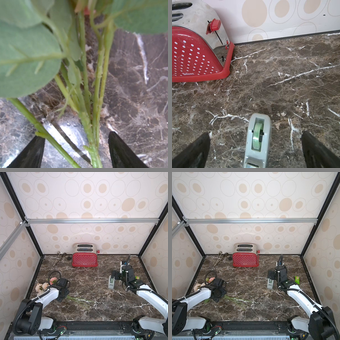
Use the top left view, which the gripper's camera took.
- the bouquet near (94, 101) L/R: right
